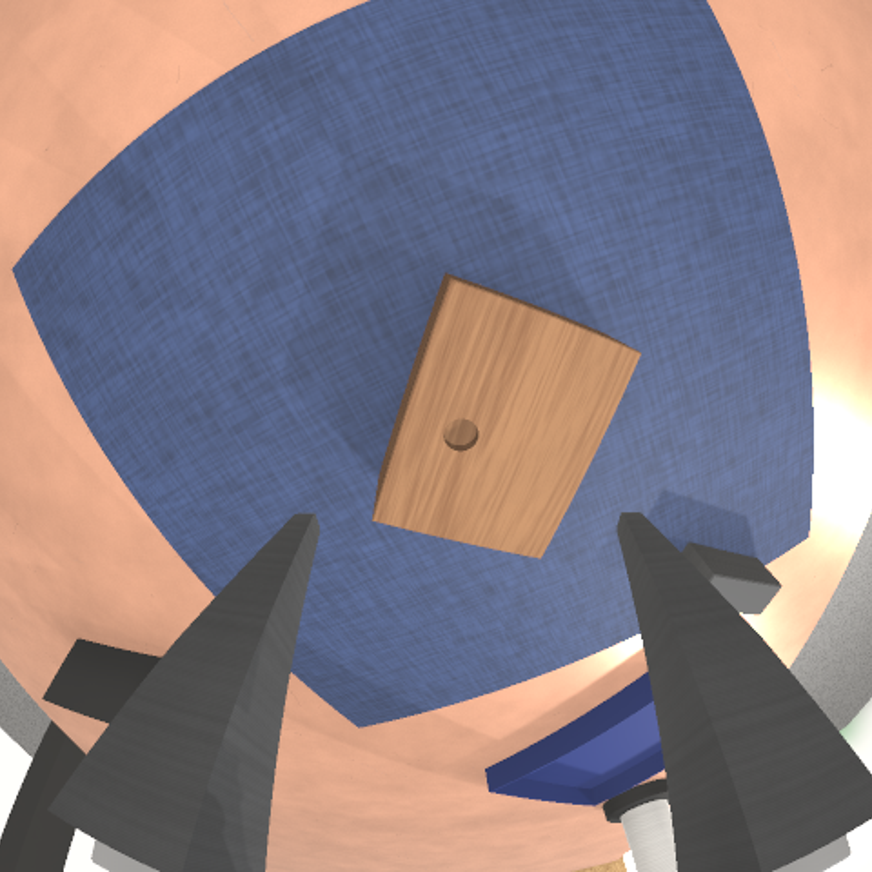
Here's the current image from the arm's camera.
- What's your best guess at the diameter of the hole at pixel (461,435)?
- Approximately 1 cm
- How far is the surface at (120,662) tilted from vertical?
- Approximately 0 deg
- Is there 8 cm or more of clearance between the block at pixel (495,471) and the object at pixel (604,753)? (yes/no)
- Yes
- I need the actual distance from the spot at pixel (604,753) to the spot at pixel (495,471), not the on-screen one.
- Approximately 32 cm
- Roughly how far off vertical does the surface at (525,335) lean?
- Approximately 90 deg
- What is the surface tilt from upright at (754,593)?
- Approximately 89 deg
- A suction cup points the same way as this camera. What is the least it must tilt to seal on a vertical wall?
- Approximately 66 deg
